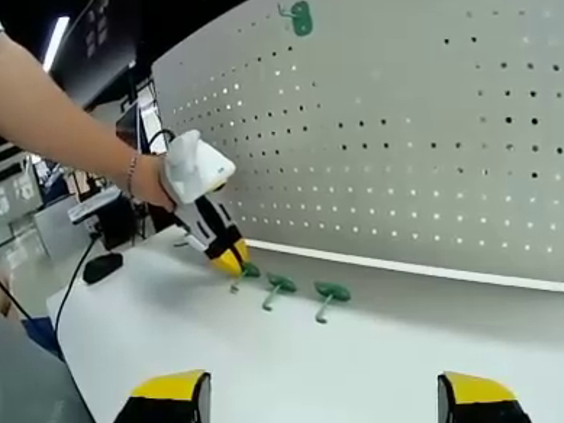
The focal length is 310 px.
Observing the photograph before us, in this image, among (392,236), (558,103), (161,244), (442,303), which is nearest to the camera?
(558,103)

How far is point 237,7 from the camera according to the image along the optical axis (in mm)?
356

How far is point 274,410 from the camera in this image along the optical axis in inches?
8.02

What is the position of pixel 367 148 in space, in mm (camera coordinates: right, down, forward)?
(92, -70, 323)

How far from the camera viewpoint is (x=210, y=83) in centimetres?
44.0

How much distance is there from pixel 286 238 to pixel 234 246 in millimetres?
85

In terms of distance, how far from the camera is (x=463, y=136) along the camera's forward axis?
0.250m

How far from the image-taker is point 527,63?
0.597ft

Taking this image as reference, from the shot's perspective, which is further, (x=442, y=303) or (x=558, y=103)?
(x=442, y=303)

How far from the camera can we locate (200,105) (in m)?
0.475

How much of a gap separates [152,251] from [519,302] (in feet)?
2.092

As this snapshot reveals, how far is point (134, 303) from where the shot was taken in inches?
16.24

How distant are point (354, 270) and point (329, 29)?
0.960 ft

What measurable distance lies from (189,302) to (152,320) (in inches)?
2.25

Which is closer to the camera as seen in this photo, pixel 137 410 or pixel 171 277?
pixel 137 410

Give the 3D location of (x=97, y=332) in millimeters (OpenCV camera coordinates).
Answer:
(-266, 162, 353)

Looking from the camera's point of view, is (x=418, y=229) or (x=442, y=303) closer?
(x=442, y=303)

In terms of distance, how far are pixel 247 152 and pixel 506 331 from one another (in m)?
0.398

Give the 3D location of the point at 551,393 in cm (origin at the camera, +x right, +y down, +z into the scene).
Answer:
(19.6, 13.4, 12.9)

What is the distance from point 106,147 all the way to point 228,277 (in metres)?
0.247

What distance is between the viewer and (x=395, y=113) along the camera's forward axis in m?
0.288

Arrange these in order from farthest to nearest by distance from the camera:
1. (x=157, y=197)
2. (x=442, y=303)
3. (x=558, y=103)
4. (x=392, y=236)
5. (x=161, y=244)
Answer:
(x=161, y=244), (x=157, y=197), (x=392, y=236), (x=442, y=303), (x=558, y=103)

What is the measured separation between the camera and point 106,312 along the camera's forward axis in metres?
0.402
